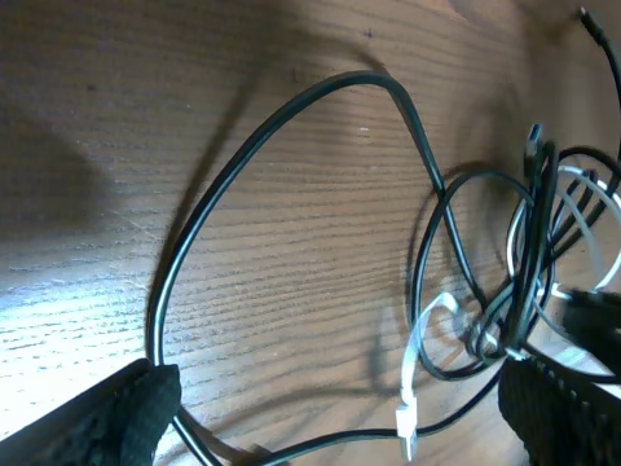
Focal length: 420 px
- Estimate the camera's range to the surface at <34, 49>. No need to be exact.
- Approximately 4 in.
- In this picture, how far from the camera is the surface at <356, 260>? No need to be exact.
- The surface at <356, 260> sits about 7 in away.
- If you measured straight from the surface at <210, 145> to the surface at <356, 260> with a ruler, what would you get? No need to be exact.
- About 3 in.
